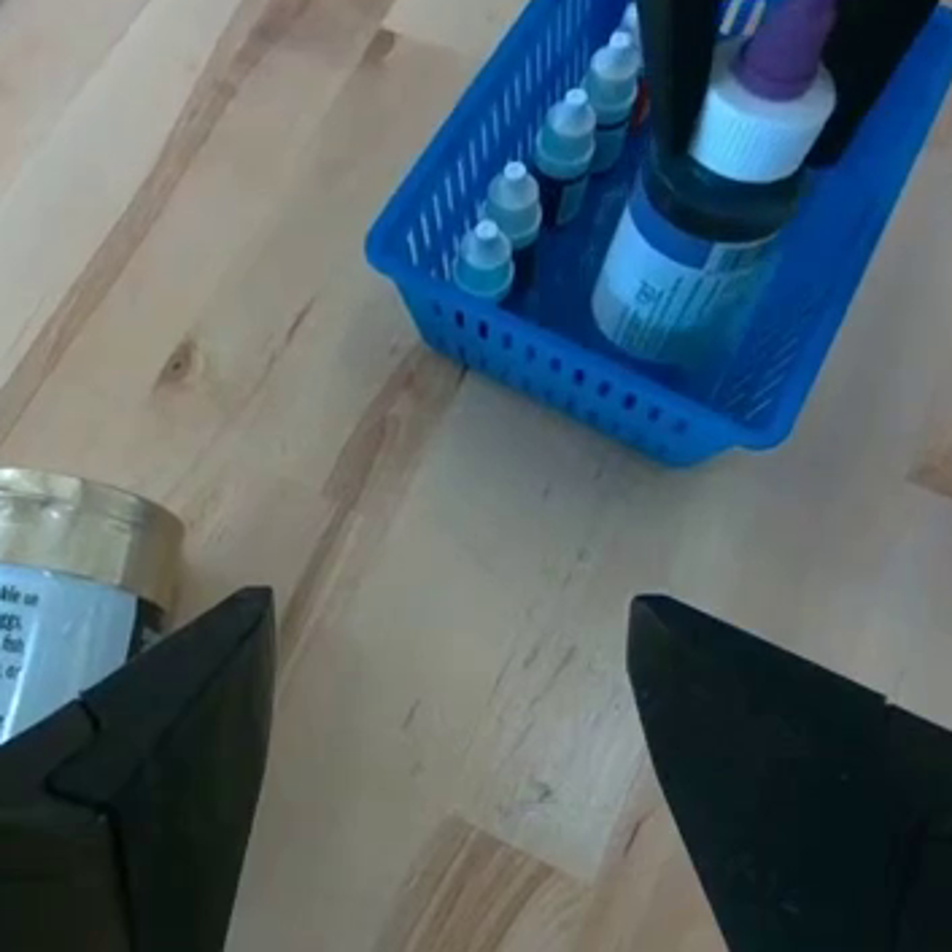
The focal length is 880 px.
Which direction, left or right, should a viewer glance to move from the blue bottle at (667,252) over to the gold-lidded jar at (31,643) in this picture?
=> left
Where would you grab the blue bottle at (667,252), its left or right side, to pull it in toward the middle of the image?
=> left
